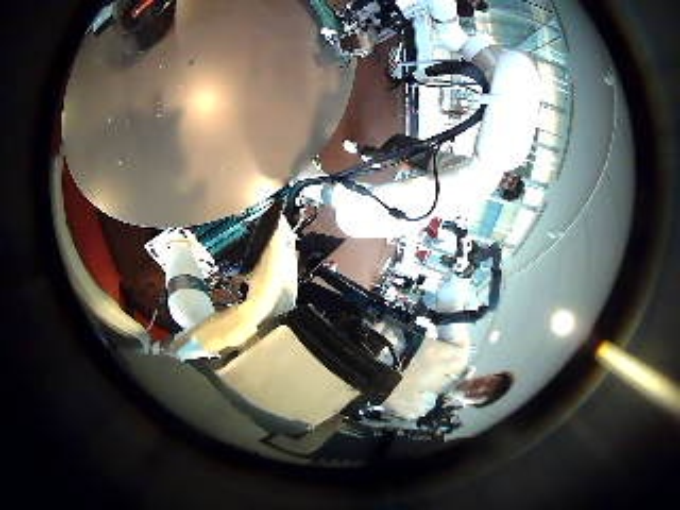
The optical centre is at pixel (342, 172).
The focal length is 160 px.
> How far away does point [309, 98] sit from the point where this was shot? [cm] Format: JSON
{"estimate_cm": 40.4}
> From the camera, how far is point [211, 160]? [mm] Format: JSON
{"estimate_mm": 257}
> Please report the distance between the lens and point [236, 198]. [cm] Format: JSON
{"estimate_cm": 31.3}
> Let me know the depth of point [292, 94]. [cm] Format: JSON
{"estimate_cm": 36.2}
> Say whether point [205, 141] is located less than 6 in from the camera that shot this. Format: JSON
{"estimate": false}
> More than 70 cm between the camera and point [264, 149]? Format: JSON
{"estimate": false}
